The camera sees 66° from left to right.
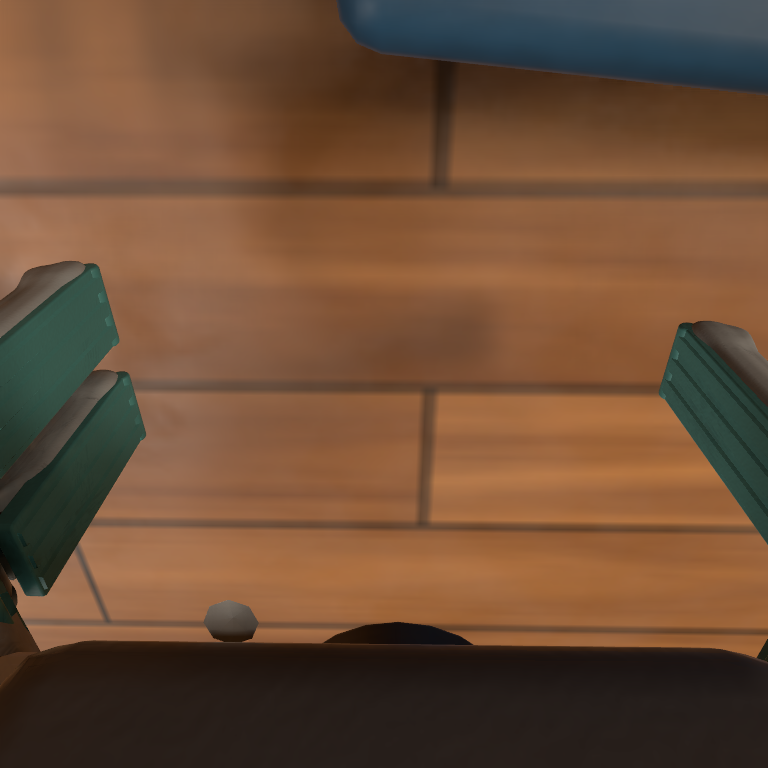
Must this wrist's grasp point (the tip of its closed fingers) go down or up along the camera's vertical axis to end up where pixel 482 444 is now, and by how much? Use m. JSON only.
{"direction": "down", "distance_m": 0.026}

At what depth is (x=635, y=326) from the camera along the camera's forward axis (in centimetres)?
16.9

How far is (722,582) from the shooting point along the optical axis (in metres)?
0.229

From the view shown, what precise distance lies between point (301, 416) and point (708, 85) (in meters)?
0.135

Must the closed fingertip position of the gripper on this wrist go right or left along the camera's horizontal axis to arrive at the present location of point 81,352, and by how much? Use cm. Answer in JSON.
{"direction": "left", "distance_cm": 6.1}

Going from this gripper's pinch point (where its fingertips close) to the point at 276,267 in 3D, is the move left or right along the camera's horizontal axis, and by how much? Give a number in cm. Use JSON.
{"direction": "left", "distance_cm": 3.2}

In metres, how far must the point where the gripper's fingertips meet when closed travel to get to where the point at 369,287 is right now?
0.038

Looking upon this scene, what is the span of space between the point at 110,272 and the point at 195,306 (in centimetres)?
2.4

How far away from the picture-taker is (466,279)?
0.162 metres

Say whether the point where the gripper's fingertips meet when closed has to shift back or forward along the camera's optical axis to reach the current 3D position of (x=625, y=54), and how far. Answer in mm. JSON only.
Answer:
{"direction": "back", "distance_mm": 43}

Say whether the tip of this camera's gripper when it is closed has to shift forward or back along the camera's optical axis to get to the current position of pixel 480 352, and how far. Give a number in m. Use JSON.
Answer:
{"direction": "forward", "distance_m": 0.042}

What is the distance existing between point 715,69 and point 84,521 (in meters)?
0.135

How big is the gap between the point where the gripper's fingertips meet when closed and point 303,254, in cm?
4.6

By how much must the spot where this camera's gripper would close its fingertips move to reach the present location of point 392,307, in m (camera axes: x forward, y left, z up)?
(0.035, 0.000, 0.015)

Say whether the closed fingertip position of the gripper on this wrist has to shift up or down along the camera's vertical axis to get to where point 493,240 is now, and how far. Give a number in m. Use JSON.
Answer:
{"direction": "up", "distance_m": 0.031}

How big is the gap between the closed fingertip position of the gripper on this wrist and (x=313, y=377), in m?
0.054

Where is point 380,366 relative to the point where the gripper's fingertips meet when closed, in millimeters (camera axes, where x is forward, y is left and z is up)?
(45, 3, -1)

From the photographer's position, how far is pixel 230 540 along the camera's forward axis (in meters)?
0.221

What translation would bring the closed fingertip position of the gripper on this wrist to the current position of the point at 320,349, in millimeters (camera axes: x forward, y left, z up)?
(42, 21, 4)

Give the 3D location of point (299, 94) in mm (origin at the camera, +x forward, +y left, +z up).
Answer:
(138, 20, 67)
